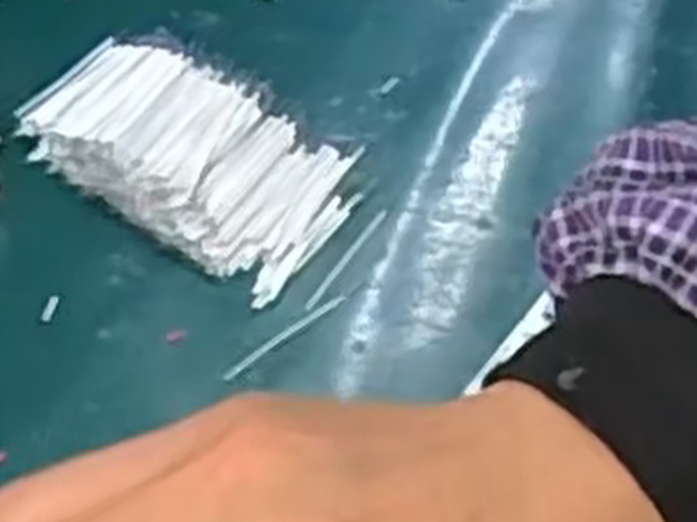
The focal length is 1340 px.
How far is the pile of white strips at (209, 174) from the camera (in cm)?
37.9
